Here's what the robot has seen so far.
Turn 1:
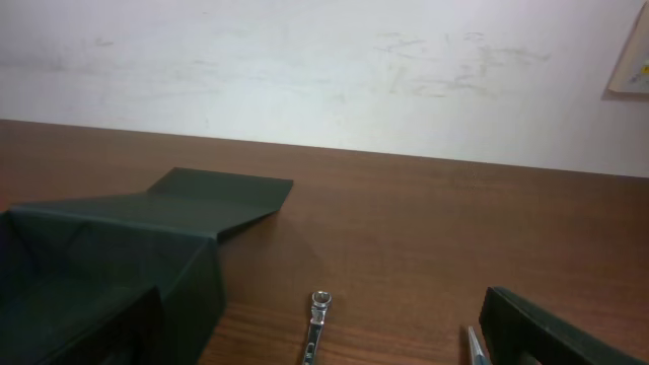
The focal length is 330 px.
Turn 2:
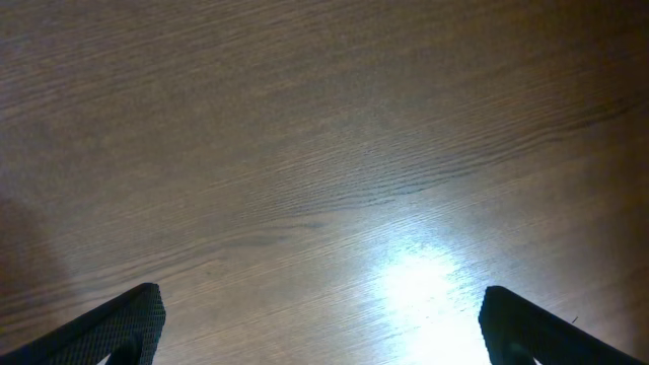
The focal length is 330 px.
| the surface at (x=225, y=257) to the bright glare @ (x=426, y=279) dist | 21.5 centimeters |
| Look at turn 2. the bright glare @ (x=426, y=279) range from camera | 36.0 centimeters |
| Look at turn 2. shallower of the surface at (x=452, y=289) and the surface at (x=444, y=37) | the surface at (x=444, y=37) |
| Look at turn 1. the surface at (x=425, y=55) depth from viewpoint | 55.0 centimeters |
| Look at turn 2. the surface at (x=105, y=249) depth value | 30.0 centimeters |
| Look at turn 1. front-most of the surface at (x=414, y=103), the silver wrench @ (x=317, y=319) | the silver wrench @ (x=317, y=319) |
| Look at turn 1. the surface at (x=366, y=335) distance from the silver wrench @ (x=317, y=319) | 4.5 centimeters |
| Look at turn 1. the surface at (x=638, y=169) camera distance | 57.4 centimeters |
